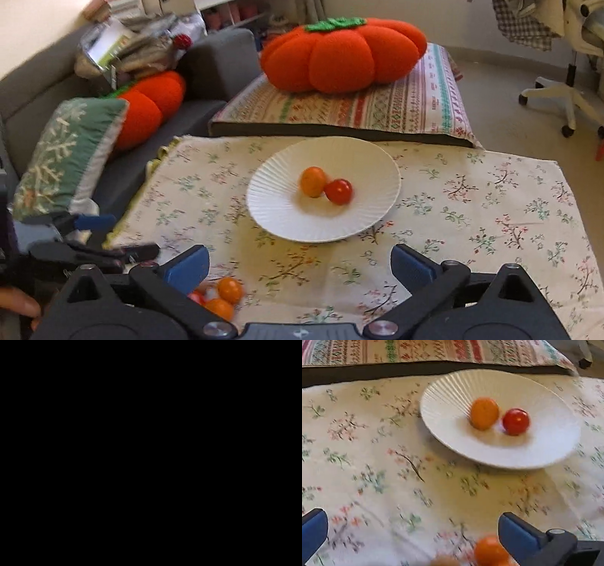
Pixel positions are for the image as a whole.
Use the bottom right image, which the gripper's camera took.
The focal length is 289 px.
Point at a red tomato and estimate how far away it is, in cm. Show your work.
Pixel: (516, 422)
Edges: (516, 408), (516, 436)
Size in pixels = 436 − 408 = 28 px
Actual size ≈ 3.7 cm
Depth = focal length × actual size ÷ size in pixels = 289 × 3.7 ÷ 28 = 38.2 cm
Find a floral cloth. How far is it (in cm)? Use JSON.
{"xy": [352, 469], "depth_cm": 33.1}
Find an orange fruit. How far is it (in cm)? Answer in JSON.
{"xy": [485, 413], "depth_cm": 36.9}
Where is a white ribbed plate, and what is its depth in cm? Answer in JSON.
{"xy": [449, 400], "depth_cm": 39.2}
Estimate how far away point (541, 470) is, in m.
0.329
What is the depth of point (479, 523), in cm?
28.0
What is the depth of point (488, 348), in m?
0.484
